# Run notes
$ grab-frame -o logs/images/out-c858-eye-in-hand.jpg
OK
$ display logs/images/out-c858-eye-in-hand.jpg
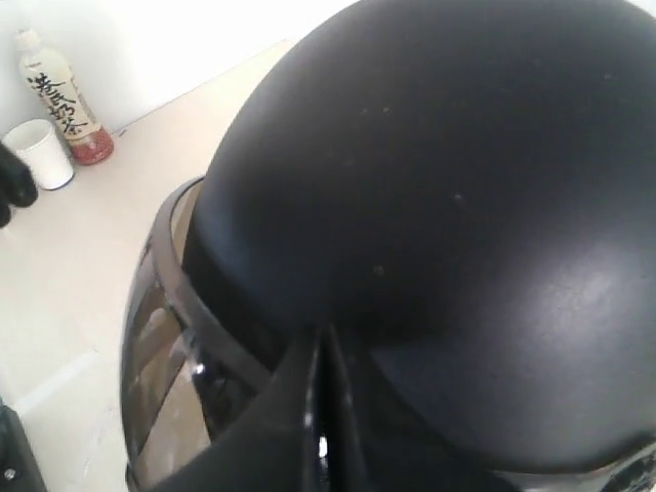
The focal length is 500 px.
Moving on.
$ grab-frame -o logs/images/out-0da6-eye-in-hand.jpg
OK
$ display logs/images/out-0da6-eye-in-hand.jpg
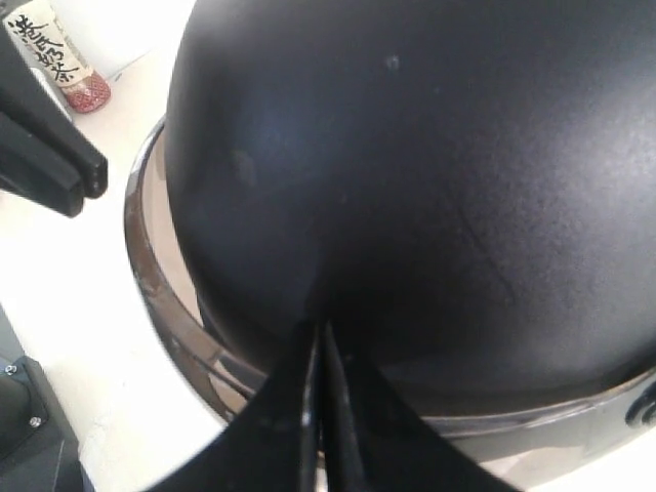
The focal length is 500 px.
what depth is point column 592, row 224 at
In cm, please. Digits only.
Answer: 9.8
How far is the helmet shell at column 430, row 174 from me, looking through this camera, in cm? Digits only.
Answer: 10.1
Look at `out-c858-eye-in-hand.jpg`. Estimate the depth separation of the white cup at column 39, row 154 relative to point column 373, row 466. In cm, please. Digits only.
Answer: 67.5
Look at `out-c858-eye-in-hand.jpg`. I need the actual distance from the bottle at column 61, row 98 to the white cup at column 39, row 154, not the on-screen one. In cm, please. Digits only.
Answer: 8.6
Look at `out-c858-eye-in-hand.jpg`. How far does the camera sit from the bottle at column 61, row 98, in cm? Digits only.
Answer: 73.8
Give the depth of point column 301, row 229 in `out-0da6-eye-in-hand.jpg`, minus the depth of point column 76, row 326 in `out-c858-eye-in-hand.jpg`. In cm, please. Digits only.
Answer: -50.2
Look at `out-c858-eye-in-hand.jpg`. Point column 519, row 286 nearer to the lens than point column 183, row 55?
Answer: yes
